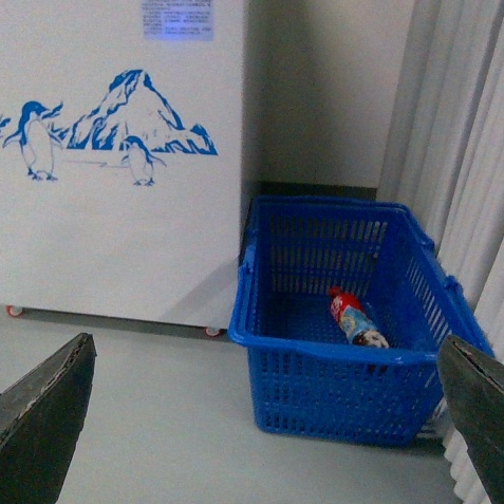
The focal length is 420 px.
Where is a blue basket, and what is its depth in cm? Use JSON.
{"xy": [333, 394], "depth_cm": 62.0}
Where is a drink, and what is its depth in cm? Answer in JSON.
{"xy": [356, 320], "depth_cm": 81.9}
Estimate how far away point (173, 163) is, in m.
0.668
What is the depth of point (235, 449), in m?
0.687
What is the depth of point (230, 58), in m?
0.584
